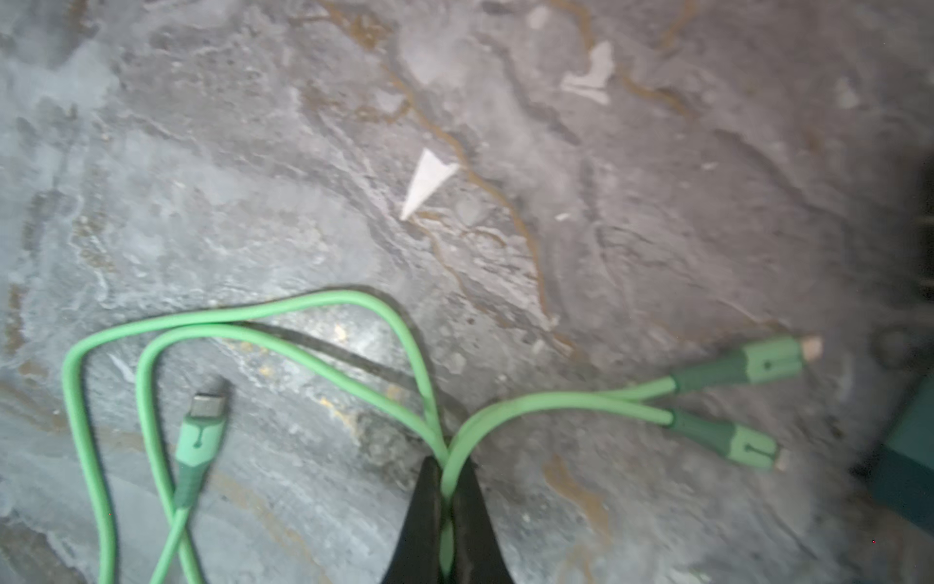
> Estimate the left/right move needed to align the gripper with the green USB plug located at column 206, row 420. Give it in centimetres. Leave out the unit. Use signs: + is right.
-7.7
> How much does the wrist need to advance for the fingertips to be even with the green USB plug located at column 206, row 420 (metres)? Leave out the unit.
0.011
